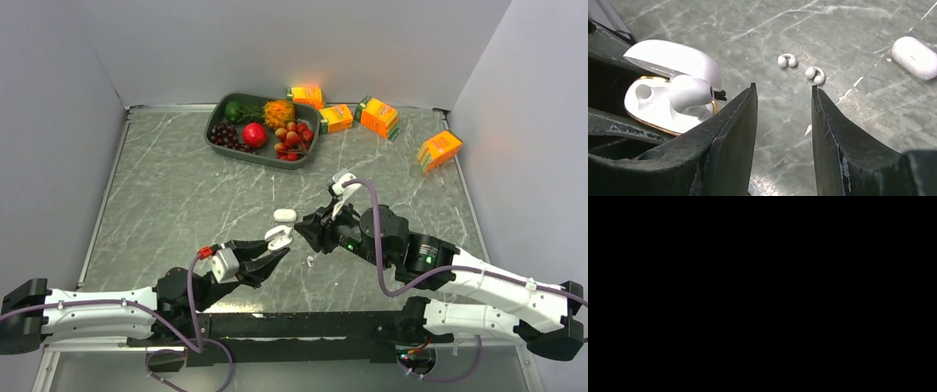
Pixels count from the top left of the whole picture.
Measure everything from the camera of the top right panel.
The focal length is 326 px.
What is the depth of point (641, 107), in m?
0.16
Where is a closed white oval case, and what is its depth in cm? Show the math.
Location: (916, 58)
Endpoints: (907, 71), (925, 45)
Size in the image = √((925 − 907)² + (71 − 45)²) = 32 px
True size ≈ 4.0 cm
Distance = focal length × true size / size in the image = 326 × 4.0 / 32 = 40.8 cm
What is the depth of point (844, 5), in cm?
49.7
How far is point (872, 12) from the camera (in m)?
0.48
